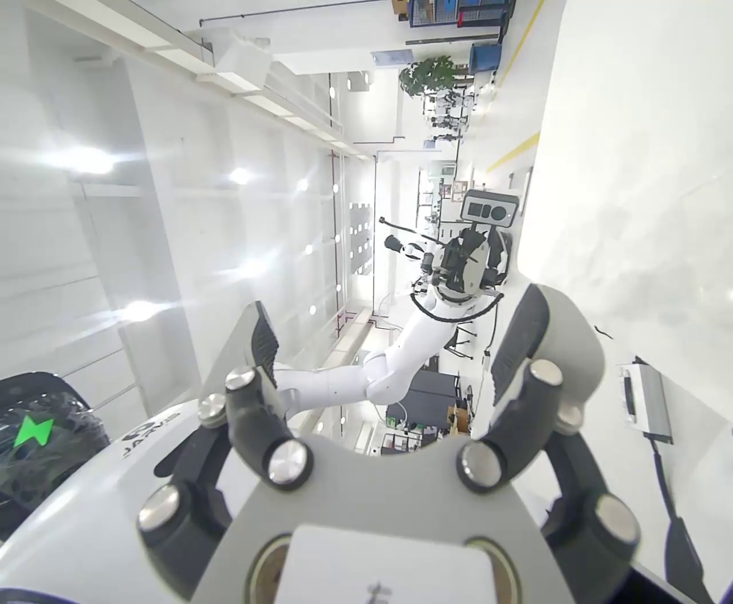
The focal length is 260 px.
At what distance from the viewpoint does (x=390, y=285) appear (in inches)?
319.08

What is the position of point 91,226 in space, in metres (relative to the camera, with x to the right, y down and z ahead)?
(-3.471, -0.653, 2.976)

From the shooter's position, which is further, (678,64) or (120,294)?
(120,294)

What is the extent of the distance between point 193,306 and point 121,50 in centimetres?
316.4

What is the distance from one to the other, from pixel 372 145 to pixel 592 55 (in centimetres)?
786.5

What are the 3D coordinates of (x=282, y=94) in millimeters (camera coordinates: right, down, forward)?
(-2069, -3656, 4952)

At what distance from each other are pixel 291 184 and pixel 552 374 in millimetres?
6872

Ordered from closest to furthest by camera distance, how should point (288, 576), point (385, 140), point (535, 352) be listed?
1. point (288, 576)
2. point (535, 352)
3. point (385, 140)

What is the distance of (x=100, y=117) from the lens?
3120 mm

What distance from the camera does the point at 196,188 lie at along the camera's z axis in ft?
13.02

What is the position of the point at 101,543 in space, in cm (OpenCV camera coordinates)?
(-28.0, 25.5, 24.3)

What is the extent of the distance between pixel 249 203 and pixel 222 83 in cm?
183.7

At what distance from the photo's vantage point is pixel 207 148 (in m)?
4.21

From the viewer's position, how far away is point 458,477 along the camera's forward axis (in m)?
0.06

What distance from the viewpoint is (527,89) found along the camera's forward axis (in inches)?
112.20

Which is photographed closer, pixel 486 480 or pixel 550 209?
pixel 486 480

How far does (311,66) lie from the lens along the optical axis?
165.06 inches

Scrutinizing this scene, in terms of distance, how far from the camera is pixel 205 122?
13.872 feet

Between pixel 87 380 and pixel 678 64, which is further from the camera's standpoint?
pixel 87 380

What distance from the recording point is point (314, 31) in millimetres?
3621

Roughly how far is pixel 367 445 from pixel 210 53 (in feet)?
27.57

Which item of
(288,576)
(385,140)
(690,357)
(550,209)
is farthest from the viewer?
(385,140)

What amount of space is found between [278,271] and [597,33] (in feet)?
19.89
